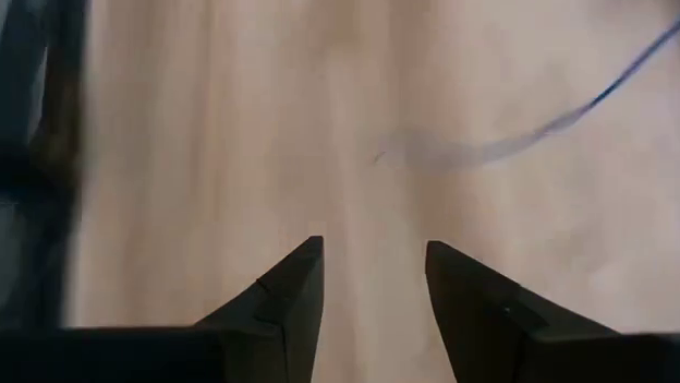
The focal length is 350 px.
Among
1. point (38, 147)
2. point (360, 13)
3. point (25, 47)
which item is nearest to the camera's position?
point (38, 147)

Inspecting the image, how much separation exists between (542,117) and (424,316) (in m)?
0.222

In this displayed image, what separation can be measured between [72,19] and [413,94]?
8.78 inches

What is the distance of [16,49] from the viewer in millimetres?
151

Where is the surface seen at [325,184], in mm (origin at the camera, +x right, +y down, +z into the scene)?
(-9, -4, 227)

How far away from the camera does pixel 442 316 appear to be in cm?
9.2

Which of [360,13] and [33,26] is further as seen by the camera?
[360,13]

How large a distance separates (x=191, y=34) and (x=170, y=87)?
4.1cm

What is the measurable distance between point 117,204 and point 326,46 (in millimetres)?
172

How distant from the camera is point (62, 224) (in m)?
0.173

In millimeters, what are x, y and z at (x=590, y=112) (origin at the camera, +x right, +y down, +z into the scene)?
(254, -80, 352)

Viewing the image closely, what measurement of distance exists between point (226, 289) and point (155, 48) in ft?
0.490

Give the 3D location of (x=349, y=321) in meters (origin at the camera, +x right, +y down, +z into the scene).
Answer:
(0.005, 0.077, 0.208)

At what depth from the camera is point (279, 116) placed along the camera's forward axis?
229mm

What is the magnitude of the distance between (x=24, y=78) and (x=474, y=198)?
0.868 ft

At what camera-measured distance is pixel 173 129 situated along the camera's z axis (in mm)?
203

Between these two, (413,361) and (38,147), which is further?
(413,361)

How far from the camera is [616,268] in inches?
11.87

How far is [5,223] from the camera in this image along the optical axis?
164mm

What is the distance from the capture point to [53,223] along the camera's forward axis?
171 millimetres

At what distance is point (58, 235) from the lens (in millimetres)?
171

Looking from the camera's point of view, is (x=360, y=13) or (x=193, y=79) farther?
(x=360, y=13)

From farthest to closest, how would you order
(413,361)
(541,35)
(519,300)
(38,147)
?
1. (541,35)
2. (413,361)
3. (38,147)
4. (519,300)
